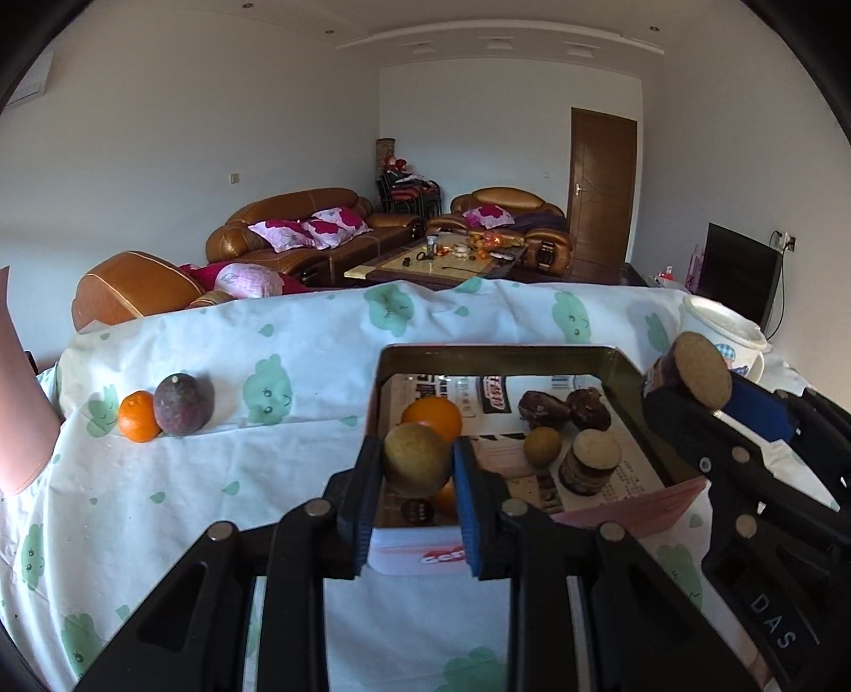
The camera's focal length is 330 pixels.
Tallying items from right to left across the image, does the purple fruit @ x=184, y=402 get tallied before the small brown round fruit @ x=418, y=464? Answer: no
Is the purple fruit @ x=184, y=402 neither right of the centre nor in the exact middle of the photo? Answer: yes
